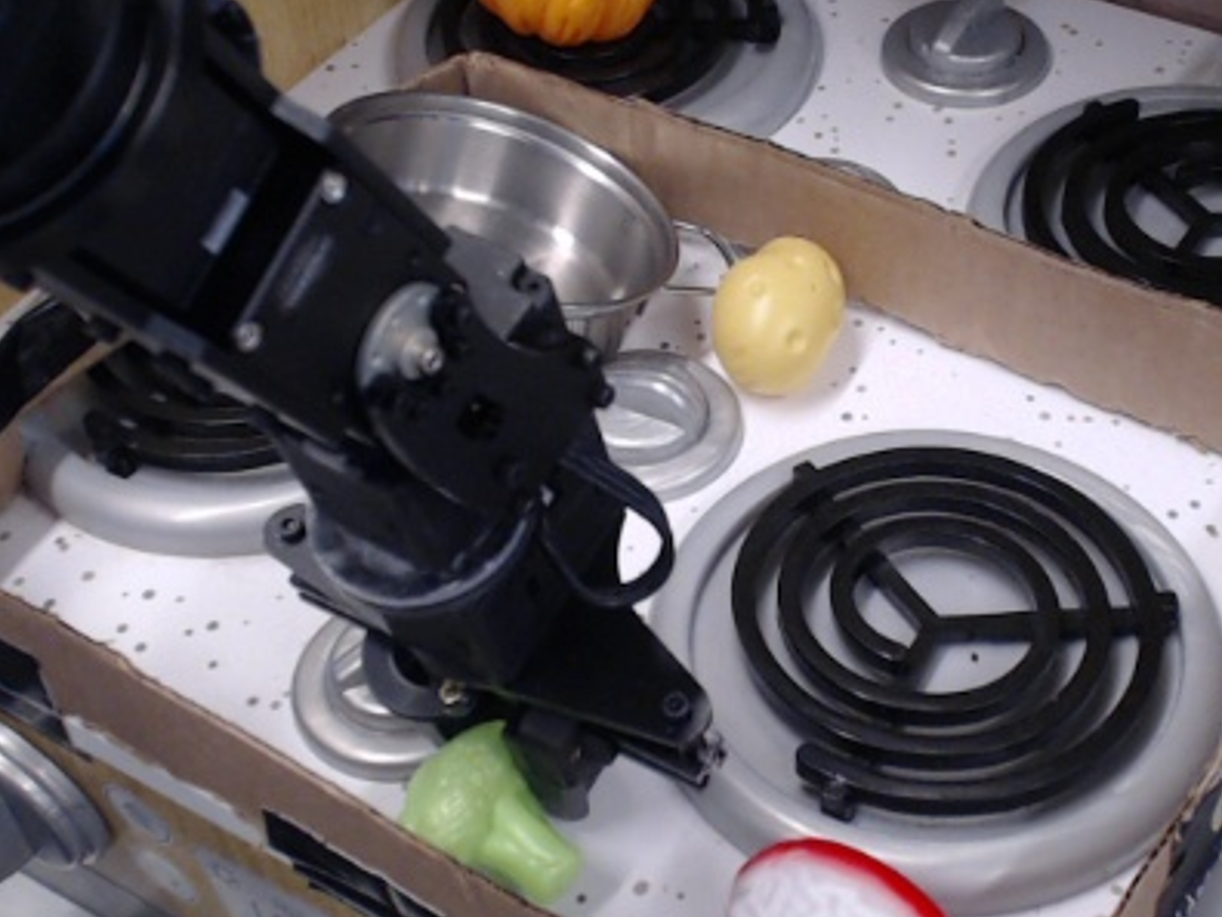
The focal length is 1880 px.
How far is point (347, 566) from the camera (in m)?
0.32
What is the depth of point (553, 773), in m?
0.38
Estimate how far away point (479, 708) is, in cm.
41.4
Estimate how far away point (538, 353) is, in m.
0.30
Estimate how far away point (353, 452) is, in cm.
29.5
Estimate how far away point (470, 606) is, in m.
0.32
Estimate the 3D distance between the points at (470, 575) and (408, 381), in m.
0.06
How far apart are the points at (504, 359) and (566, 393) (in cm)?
2.5
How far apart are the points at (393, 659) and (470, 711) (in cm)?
3.6
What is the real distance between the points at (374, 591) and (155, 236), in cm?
11.2
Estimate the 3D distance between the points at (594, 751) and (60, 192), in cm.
21.1
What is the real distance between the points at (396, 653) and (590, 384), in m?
0.09
